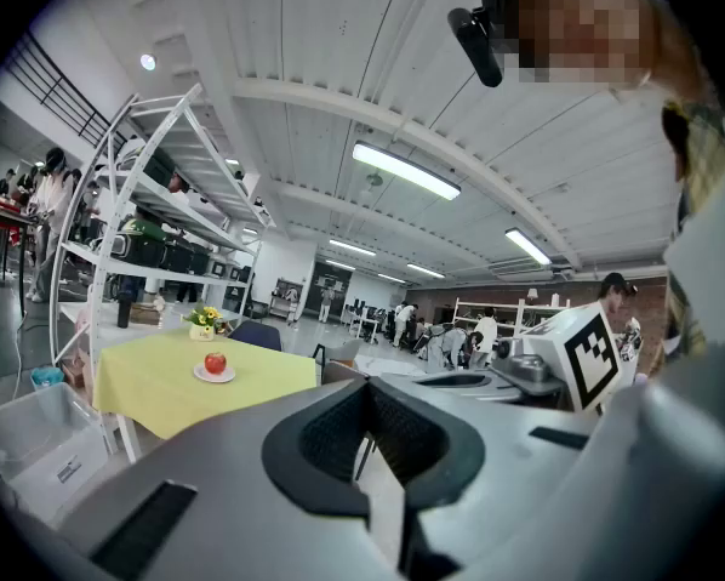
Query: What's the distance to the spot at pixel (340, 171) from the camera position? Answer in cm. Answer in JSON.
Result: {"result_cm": 238.1}
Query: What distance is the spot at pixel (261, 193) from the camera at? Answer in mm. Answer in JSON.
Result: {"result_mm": 2703}
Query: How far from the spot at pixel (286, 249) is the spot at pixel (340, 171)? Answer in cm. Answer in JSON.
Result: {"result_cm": 350.9}
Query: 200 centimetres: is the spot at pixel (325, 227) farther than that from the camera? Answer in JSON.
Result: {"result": true}
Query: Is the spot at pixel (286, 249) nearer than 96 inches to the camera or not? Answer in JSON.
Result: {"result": false}
